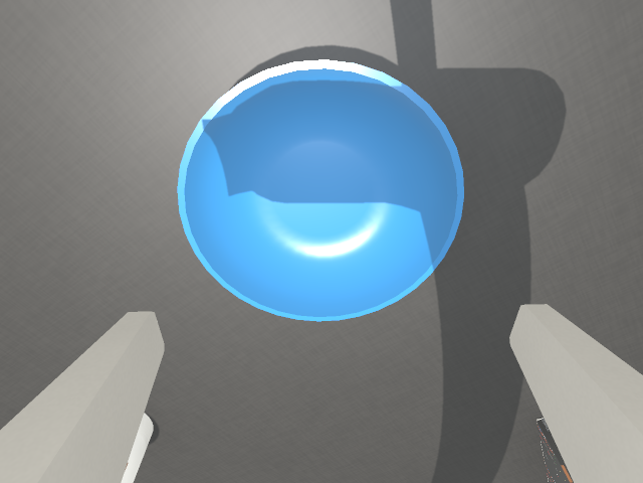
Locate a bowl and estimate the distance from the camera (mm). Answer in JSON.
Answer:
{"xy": [320, 190], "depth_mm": 198}

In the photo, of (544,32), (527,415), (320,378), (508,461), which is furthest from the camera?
(508,461)

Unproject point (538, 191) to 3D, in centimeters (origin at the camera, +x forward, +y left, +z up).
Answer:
(20.3, -11.3, 2.6)

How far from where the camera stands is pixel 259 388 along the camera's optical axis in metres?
0.28

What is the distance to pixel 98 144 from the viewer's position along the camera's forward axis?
0.620 ft

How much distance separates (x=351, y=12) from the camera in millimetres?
162

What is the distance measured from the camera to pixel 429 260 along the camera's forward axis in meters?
0.19

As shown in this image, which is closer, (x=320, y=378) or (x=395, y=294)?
(x=395, y=294)

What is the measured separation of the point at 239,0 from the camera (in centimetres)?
15.9

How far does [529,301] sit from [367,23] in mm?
186

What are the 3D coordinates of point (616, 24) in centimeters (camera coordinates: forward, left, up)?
(16.4, -12.4, 9.1)

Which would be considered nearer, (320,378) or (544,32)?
(544,32)

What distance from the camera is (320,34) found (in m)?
0.17

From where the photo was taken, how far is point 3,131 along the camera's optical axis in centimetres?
18.5

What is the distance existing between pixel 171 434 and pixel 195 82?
0.27 m

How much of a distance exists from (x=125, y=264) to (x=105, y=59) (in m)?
0.11

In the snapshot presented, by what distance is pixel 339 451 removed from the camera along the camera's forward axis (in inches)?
12.62

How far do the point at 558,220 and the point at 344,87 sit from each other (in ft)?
0.46
